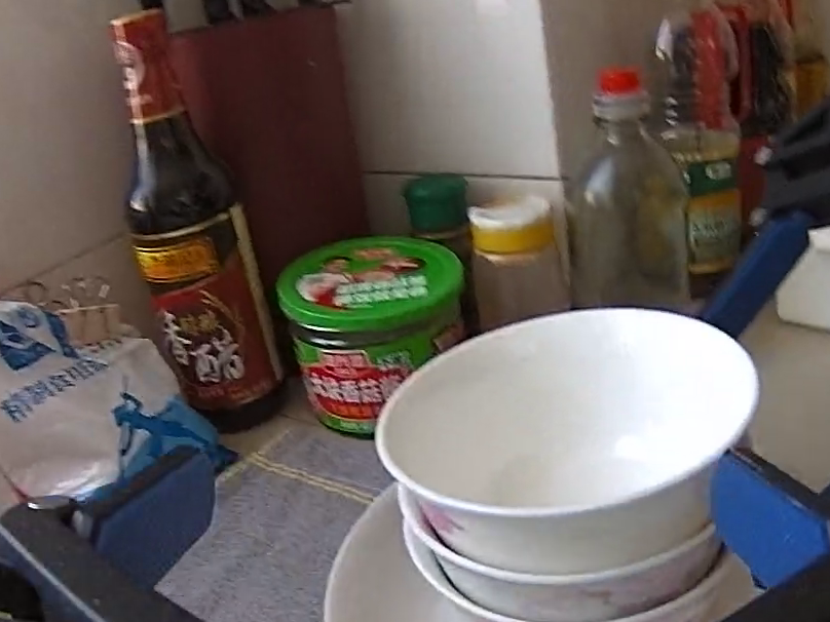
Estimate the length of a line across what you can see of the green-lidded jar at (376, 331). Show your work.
Real span ≈ 9.3 cm
Opposite edges: (297, 357), (459, 306)
Span in the image = √((459 - 297)² + (357 - 306)²) = 170 px
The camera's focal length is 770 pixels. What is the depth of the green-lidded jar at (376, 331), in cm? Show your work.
Depth = focal length · real span / span in the image = 770 · 9.3 / 170 = 42.1 cm
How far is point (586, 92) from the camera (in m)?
0.47
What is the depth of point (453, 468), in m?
0.24
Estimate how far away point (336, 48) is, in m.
0.48
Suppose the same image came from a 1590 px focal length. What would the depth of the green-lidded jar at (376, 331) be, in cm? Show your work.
Depth = focal length · real span / span in the image = 1590 · 9.3 / 170 = 87.0 cm
